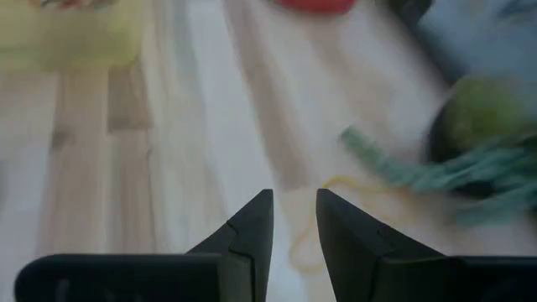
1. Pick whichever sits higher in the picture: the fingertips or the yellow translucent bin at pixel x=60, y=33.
The yellow translucent bin at pixel x=60, y=33 is higher in the picture.
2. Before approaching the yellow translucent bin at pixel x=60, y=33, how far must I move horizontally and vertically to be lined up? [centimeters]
19.4 cm left and 7.0 cm up, then it's aligned.
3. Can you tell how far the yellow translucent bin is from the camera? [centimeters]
About 23.6 cm.
